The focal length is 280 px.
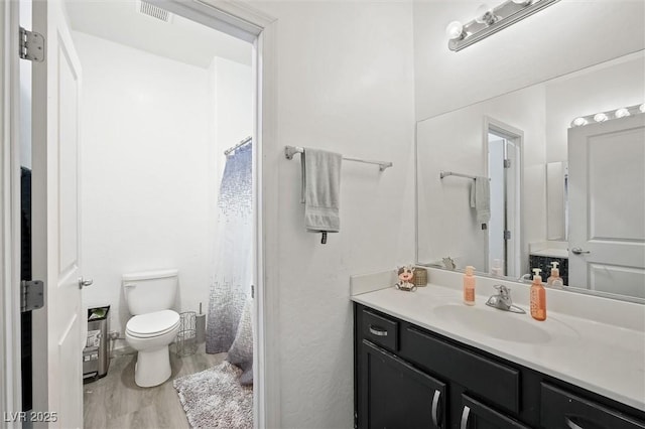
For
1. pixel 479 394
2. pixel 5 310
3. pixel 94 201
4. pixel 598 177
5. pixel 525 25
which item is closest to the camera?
pixel 5 310

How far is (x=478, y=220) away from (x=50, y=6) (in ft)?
6.62

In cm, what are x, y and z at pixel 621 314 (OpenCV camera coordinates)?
(114, 38, 108)

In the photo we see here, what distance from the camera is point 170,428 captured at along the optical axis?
5.38 ft

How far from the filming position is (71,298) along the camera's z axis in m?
1.21

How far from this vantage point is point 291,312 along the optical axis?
131 centimetres

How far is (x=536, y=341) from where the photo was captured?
3.61 feet

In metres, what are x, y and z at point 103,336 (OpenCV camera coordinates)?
(-1.66, 0.93, 2.14)

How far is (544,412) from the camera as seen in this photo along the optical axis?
81cm

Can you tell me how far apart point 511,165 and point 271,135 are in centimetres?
121

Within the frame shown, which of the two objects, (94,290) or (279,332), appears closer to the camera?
(279,332)

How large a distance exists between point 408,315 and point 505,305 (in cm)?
47

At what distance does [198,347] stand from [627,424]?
110 inches

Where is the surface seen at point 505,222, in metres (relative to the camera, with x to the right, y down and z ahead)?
(0.96, 0.04, 1.47)

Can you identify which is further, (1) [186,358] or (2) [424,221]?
(1) [186,358]

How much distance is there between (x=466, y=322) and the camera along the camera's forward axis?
1334 mm

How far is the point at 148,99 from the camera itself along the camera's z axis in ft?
8.40

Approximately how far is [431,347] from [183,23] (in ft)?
8.90

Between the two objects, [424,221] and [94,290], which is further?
[94,290]

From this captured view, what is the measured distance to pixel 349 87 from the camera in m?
1.51

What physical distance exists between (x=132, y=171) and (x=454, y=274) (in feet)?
8.80

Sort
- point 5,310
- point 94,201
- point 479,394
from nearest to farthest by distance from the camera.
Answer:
1. point 5,310
2. point 479,394
3. point 94,201

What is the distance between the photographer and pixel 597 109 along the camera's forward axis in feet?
3.79
